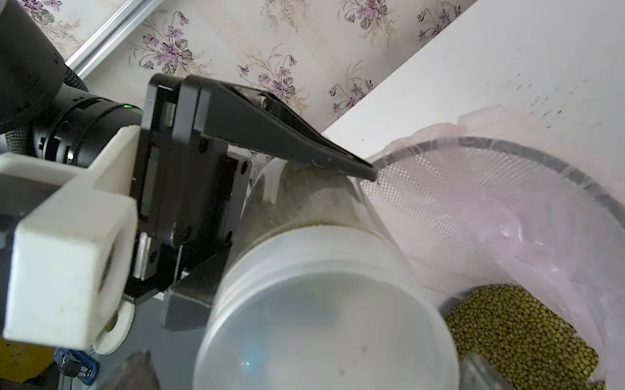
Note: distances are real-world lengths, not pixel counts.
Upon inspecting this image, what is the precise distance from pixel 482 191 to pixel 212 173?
21.0 centimetres

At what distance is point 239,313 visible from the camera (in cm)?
8.5

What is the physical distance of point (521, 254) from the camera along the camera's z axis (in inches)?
12.19

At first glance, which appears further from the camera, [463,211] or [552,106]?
[552,106]

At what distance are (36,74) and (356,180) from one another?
0.152 metres

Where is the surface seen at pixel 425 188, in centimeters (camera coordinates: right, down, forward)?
(9.4, -0.6, 31.7)

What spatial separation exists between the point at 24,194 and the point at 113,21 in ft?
1.781

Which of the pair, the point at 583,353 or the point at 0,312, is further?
the point at 583,353

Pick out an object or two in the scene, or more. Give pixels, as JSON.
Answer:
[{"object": "lid", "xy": [340, 327]}]

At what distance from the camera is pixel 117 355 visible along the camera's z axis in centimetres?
77.9

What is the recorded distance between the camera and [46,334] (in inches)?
3.68

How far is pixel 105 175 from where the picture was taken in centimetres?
12.6

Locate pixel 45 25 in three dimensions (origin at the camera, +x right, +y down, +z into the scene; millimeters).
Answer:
(-394, -235, 520)

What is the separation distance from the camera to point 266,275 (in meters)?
0.086

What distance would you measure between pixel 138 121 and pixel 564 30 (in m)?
0.663

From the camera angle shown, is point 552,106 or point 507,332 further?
point 552,106

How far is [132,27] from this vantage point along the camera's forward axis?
1.775 ft

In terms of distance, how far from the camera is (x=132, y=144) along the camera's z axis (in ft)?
0.501
